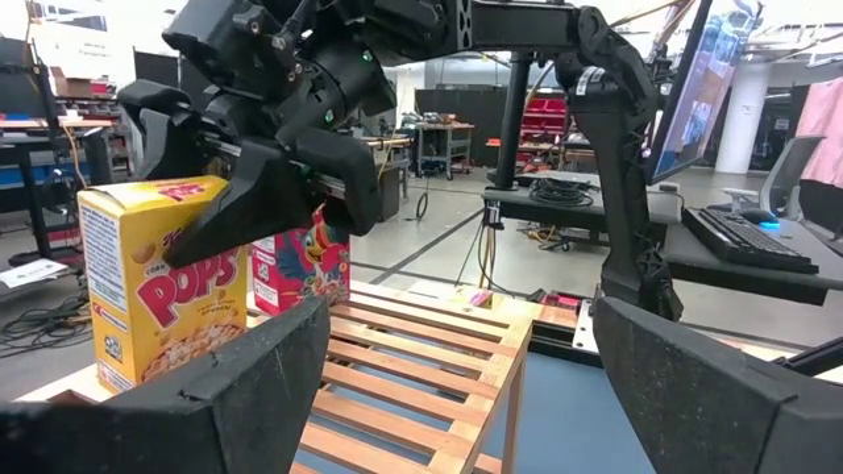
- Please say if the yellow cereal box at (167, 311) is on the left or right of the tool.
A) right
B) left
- B)
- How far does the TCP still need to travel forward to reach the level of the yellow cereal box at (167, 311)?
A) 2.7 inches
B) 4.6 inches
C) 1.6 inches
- B)
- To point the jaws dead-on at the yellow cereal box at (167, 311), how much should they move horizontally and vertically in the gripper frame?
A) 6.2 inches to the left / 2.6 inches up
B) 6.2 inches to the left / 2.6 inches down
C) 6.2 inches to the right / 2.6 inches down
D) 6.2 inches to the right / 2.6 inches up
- B)
